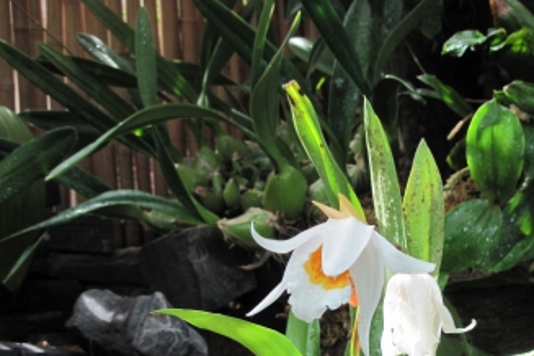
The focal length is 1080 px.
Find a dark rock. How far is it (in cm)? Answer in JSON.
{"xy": [141, 342], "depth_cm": 66.3}
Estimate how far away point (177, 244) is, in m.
0.759
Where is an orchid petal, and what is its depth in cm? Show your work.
Position in the image: (368, 293)
Edges: (364, 355), (369, 247)
Size in the image = sqrt((369 - 364)**2 + (355 - 247)**2) = 108 px
Real size ~ 4.4 cm
Distance = focal length * real size / size in the image = 1080 * 4.4 / 108 = 44.0 cm
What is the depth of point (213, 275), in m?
0.746
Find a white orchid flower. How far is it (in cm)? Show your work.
Position in the image: (337, 267)
Edges: (247, 314), (431, 263)
Size in the image = sqrt((431 - 247)**2 + (314 - 263)**2) = 191 px
Real size ~ 7.7 cm
Distance = focal length * real size / size in the image = 1080 * 7.7 / 191 = 43.5 cm
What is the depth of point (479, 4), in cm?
83.4
